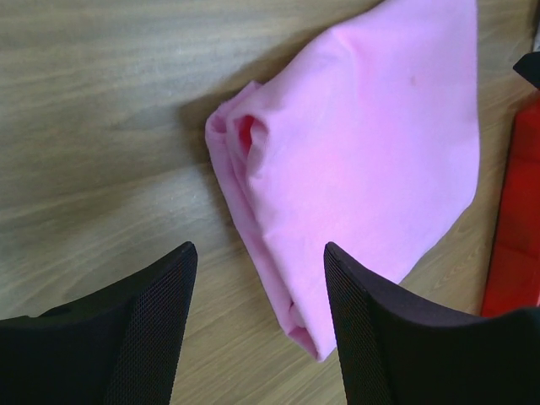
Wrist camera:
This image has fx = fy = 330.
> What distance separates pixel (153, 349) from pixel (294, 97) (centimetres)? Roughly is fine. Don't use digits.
fourteen centimetres
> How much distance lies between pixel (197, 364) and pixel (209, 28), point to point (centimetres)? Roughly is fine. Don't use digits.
twenty-one centimetres
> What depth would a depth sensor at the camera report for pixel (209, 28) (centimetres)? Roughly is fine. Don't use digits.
seventeen centimetres
